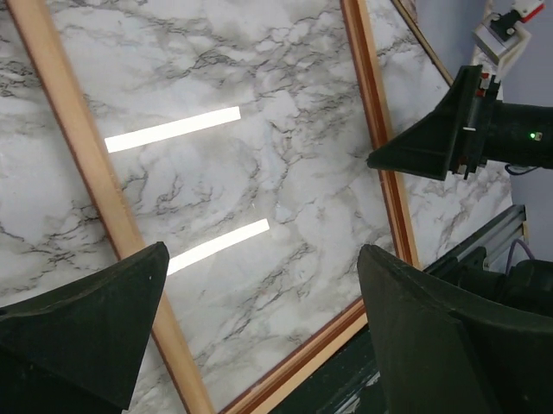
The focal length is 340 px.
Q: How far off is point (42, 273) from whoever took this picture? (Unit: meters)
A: 0.219
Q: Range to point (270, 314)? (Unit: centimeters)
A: 33.3
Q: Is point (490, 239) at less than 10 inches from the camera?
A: no
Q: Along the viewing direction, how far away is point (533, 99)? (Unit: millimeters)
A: 638
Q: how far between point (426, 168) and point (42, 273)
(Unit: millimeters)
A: 326
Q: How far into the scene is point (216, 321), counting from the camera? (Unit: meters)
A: 0.297
